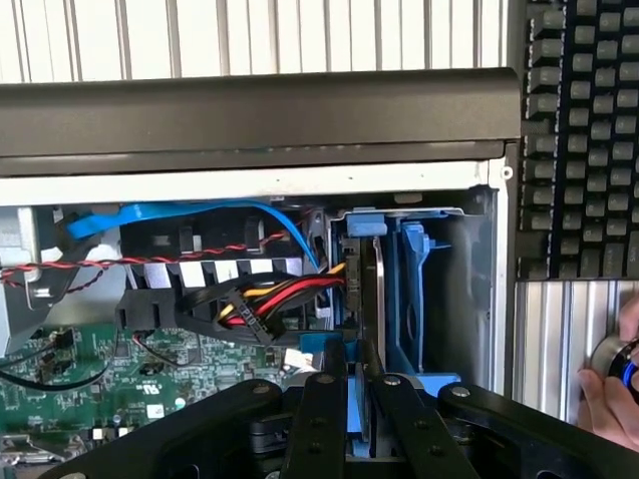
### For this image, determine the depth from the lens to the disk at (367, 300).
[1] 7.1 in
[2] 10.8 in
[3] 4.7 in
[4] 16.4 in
1

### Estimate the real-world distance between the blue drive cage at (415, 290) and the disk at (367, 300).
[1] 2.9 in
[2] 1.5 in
2

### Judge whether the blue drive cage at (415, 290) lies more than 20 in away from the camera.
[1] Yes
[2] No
2

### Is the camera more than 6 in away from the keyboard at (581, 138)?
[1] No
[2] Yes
2

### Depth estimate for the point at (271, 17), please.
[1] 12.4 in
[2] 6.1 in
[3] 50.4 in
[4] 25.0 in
1

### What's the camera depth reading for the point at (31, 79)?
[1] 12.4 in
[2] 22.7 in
1

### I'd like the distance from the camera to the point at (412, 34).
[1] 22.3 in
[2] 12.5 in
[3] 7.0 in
2

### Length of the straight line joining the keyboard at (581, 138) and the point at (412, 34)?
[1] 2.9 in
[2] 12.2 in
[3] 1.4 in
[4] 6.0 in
4

